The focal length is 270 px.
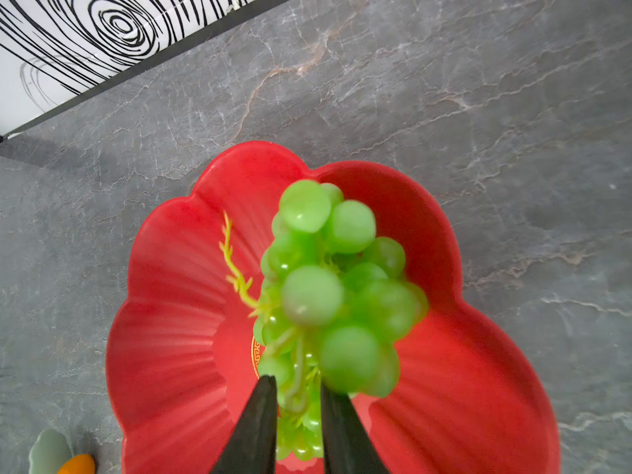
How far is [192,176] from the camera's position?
24.0 cm

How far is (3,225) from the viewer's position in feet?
1.276

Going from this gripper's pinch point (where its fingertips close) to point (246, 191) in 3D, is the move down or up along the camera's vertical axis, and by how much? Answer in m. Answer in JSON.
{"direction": "up", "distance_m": 0.078}

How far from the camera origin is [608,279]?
0.441 feet

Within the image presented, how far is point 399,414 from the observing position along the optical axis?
0.504ft

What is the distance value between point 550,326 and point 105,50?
48.4 centimetres

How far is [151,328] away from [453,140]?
0.244 metres

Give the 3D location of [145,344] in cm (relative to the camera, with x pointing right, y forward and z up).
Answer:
(-13.3, 19.8, -7.8)

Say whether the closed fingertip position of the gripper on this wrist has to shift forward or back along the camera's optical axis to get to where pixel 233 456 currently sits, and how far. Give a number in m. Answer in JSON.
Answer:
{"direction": "back", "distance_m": 0.035}

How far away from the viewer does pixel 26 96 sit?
375 mm

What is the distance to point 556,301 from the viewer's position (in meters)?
0.141

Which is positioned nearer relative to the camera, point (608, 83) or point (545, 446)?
point (545, 446)

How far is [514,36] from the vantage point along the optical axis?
0.156 m

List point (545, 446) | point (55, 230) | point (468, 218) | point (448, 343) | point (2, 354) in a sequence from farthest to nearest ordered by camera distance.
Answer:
1. point (2, 354)
2. point (55, 230)
3. point (468, 218)
4. point (448, 343)
5. point (545, 446)

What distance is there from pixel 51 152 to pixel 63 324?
0.224m

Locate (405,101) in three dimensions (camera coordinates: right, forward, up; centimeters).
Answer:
(5.7, 17.5, 8.1)

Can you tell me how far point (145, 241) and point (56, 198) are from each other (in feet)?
0.891

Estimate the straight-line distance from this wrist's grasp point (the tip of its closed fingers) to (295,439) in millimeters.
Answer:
82

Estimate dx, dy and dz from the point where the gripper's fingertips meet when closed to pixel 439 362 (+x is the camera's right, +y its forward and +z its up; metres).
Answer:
(0.066, 0.040, -0.007)

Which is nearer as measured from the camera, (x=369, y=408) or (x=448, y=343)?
(x=448, y=343)

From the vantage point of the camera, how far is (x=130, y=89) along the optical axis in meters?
0.288

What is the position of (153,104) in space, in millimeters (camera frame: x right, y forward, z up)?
(-174, 271, 132)

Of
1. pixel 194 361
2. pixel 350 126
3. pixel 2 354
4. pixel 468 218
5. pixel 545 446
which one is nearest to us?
pixel 545 446

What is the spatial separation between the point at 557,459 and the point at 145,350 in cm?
23.8

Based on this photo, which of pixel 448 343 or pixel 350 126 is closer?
pixel 448 343

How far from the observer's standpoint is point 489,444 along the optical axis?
11.4cm

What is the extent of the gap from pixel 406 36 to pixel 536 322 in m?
0.175
